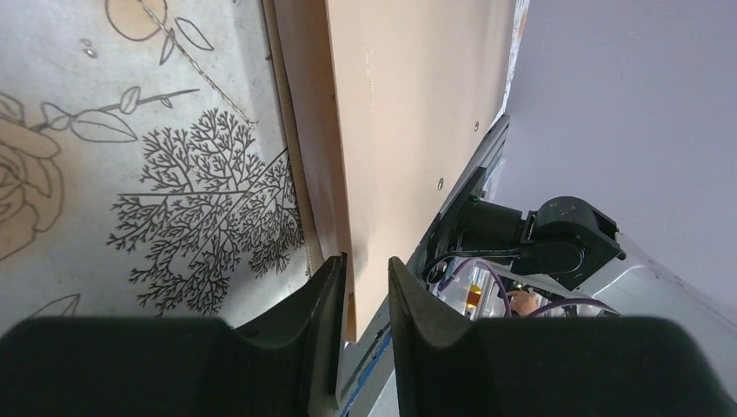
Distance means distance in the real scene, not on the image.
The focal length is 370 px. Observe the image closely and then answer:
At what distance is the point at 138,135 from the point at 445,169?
19.0cm

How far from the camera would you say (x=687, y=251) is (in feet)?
2.04

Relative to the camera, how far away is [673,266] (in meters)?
0.64

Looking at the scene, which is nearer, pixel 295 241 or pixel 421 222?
pixel 295 241

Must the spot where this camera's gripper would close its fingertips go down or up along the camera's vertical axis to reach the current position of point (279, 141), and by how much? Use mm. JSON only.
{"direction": "up", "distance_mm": 41}

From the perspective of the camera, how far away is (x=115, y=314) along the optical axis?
8.4 cm

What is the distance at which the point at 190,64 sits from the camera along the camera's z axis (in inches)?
3.31

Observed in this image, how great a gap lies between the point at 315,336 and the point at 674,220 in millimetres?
741

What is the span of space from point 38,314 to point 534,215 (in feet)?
1.33

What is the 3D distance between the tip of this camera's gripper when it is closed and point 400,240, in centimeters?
4.5

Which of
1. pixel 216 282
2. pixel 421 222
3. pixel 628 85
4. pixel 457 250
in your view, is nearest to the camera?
pixel 216 282

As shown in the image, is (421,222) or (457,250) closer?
(421,222)

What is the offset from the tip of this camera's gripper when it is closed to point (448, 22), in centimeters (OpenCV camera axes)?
(4.1, -11.3, 3.4)

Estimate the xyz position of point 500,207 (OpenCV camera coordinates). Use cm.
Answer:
(14.0, -0.6, 40.3)

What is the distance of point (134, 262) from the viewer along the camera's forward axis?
3.34 inches

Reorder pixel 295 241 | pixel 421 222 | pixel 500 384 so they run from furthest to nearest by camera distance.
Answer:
1. pixel 421 222
2. pixel 295 241
3. pixel 500 384

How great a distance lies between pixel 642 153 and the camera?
23.18 inches

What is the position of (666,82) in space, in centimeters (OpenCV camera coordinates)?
(42.9, -18.8, 53.6)

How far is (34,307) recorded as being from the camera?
6.9 cm

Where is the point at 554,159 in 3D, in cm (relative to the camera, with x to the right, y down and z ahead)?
(32.4, -9.3, 65.5)

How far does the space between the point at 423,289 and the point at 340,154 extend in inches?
1.89

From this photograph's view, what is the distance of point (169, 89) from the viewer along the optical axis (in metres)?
0.08

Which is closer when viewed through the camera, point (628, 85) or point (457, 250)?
point (457, 250)

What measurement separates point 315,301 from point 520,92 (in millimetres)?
641

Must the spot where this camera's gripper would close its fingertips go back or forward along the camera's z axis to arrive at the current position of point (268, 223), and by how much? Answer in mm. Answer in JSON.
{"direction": "back", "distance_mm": 24}

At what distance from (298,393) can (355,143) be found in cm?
8.2

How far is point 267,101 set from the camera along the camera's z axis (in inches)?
4.30
